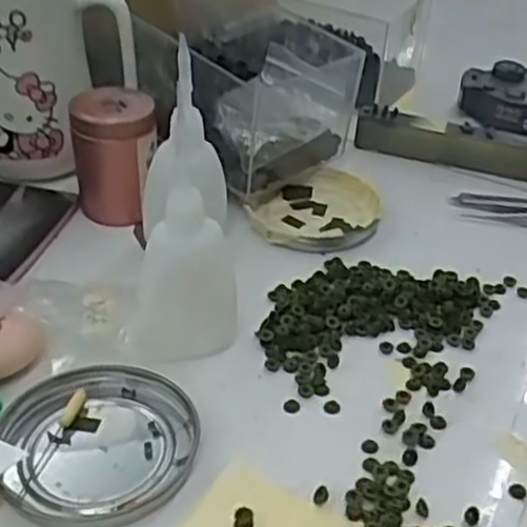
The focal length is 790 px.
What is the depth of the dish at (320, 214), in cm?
46.9
